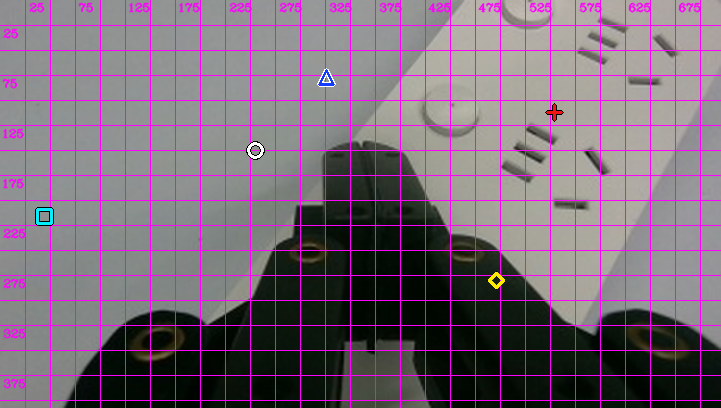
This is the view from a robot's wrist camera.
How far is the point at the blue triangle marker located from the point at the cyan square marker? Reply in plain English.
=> From the point at the blue triangle marker to the point at the cyan square marker it is 10.8 cm.
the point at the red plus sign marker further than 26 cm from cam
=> No
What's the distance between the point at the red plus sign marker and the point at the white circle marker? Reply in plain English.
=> The distance of the point at the red plus sign marker from the point at the white circle marker is about 9.2 cm.
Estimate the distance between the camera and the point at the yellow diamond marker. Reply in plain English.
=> The distance between the lens and the point at the yellow diamond marker is 7.1 cm.
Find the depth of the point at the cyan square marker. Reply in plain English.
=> The point at the cyan square marker has a depth from the camera of 14.4 cm.
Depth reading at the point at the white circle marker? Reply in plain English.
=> The camera sees the point at the white circle marker at a depth of 15.2 cm.
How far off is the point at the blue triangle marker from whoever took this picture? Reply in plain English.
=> The point at the blue triangle marker lies at roughly 16.3 cm from the camera.
